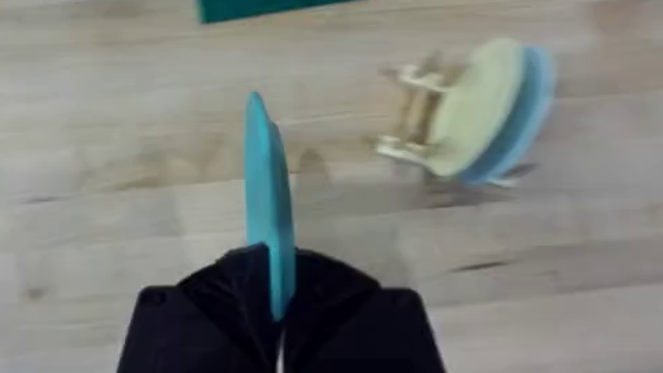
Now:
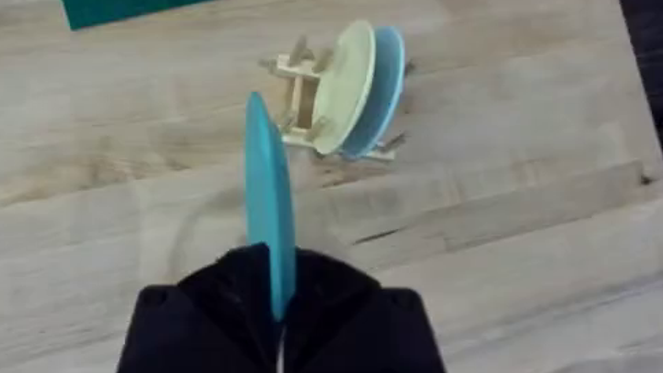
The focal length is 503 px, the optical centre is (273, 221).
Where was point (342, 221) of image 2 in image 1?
[447, 246]
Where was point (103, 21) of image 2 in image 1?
[231, 17]
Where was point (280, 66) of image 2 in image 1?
[403, 77]
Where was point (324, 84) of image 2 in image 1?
[449, 100]
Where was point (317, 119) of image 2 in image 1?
[438, 137]
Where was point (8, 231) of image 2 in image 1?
[120, 214]
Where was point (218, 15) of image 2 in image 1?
[346, 19]
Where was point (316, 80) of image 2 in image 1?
[439, 94]
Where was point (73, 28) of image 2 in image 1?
[204, 21]
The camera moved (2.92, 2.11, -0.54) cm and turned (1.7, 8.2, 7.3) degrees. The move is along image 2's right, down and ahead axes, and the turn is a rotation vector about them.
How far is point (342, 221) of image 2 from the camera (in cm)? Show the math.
In image 1: (447, 246)
Lens distortion: small
Without the rotation = (447, 246) rotated by (-1.7, -8.2, -7.3) degrees = (373, 243)
Disparity in x = 373 - 342 = 31 px
Pixels from centre = 373 - 273 = 100 px
Depth = (focal length × move right - pixels from centre × move ahead) / disparity = (503 × 2.92 - 100 × (-0.54)) / 31 = (1468.76 - (-54)) / 31 = 1522.76 / 31 = 49.1 cm
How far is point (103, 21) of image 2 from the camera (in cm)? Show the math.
In image 1: (231, 17)
Lens distortion: small
Without the rotation = (231, 17) rotated by (-1.7, -8.2, -7.3) degrees = (133, 41)
Disparity in x = 133 - 103 = 30 px
Pixels from centre = 133 - 273 = -140 px
Depth = (focal length × move right - pixels from centre × move ahead) / disparity = (503 × 2.92 - (-140) × (-0.54)) / 30 = (1468.76 - 75.6) / 30 = 1393.16 / 30 = 46.4 cm
